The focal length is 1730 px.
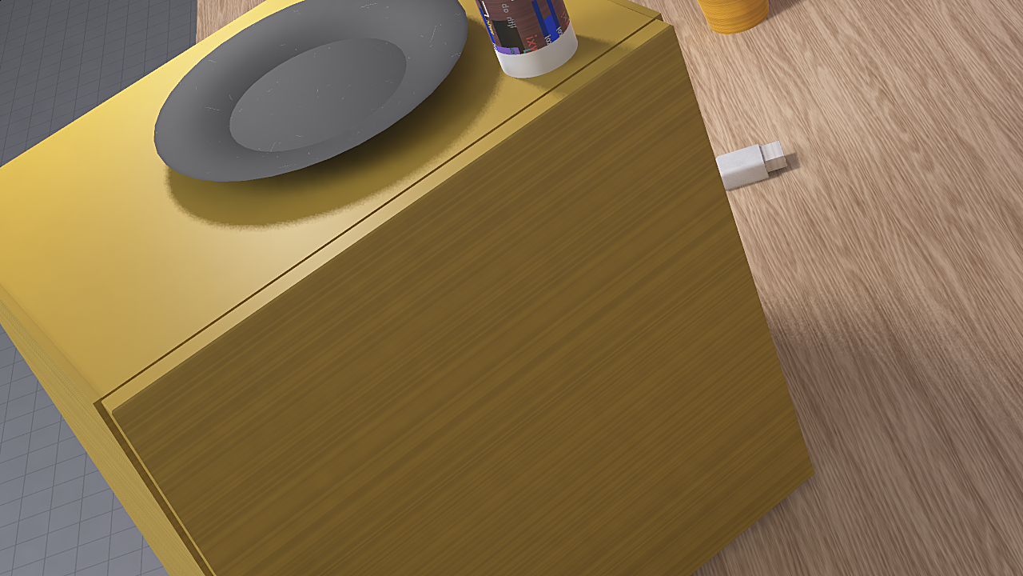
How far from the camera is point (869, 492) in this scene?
3.566 feet

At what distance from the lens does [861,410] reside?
1.143 m

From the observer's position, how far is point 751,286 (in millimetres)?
1013

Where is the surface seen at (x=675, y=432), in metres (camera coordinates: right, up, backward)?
(0.097, -0.086, -1.023)

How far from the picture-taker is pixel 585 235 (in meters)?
0.927

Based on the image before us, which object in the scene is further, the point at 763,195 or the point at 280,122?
the point at 763,195

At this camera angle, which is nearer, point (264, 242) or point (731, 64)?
point (264, 242)

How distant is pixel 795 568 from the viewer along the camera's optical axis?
106.0 centimetres

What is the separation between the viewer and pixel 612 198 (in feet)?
3.045

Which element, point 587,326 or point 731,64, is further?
point 731,64

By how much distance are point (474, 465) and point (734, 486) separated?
0.205 meters

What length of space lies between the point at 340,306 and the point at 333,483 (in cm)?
10.0

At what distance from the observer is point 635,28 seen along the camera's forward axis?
3.005ft

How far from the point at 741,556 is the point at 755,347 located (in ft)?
0.460

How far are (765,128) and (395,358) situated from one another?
0.625 m

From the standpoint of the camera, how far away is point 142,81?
1.061 metres

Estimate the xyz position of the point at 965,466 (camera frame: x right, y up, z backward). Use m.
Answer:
(0.283, -0.111, -1.077)
